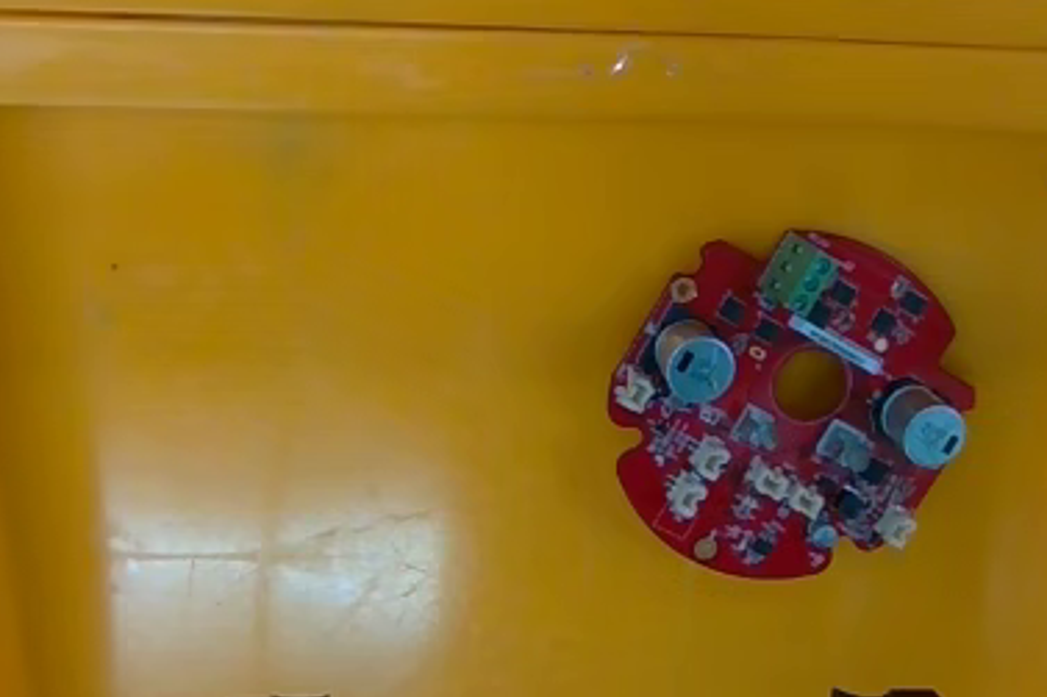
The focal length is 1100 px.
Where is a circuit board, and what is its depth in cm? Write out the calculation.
Location: (715, 459)
Edges: (699, 561), (878, 254)
Span in the image = √((878 - 699)² + (561 - 254)²) = 355 px
Real span ≈ 9.0 cm
Depth = focal length × real span / span in the image = 1100 × 9.0 / 355 = 27.9 cm
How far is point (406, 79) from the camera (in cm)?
18.3
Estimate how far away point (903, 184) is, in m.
0.265
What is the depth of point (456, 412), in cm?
27.6
